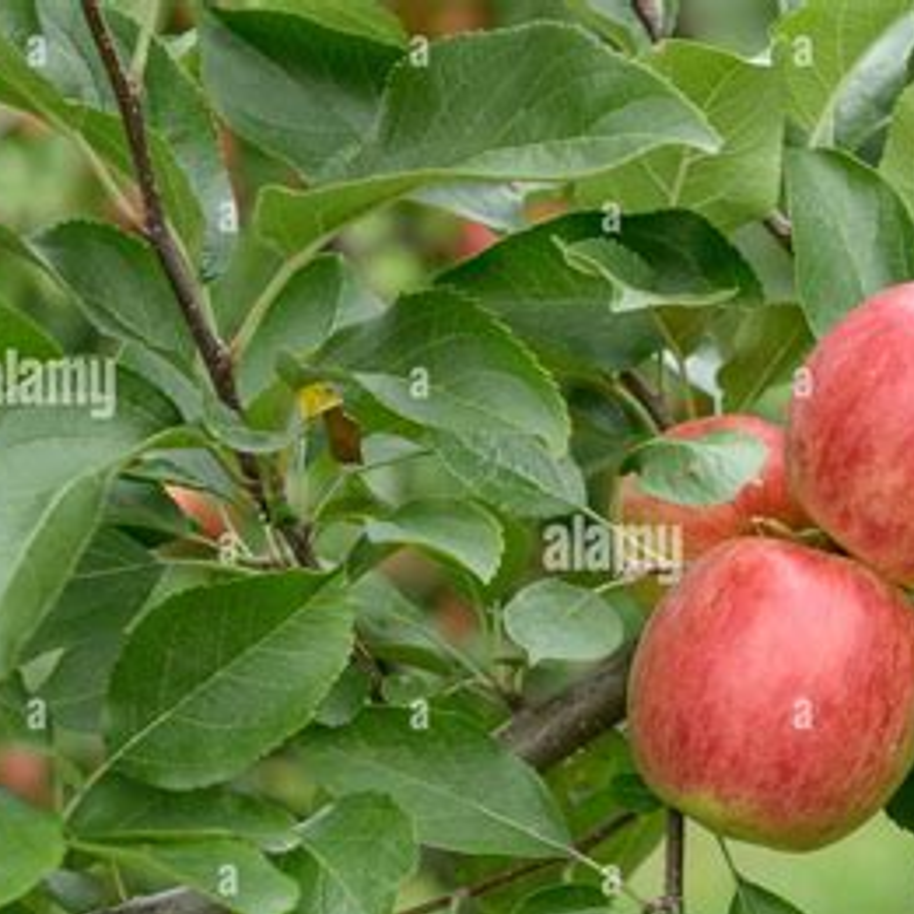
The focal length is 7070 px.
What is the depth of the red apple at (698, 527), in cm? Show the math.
Edge pixels: (613, 513), (787, 468)
Real span: about 4.3 cm
Apparent span = sqrt((787 - 613)^2 + (513 - 468)^2) = 180 px
Distance from the camera = focal length * real span / apparent span = 7070 * 4.3 / 180 = 168.9 cm
